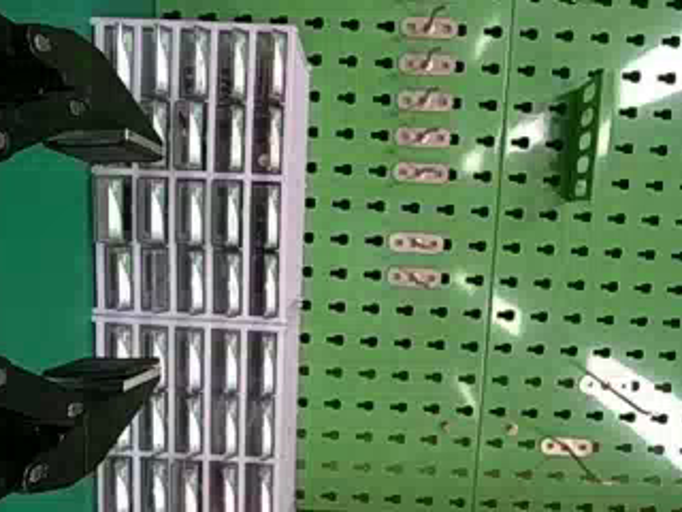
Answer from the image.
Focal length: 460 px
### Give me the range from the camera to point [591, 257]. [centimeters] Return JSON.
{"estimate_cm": 67.6}

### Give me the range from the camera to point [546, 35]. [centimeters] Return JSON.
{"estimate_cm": 65.3}

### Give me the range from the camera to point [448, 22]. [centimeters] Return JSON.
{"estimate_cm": 65.8}

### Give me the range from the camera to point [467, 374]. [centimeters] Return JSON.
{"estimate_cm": 70.4}

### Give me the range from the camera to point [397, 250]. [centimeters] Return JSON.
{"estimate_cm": 69.1}

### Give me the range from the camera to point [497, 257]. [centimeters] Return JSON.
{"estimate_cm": 68.4}

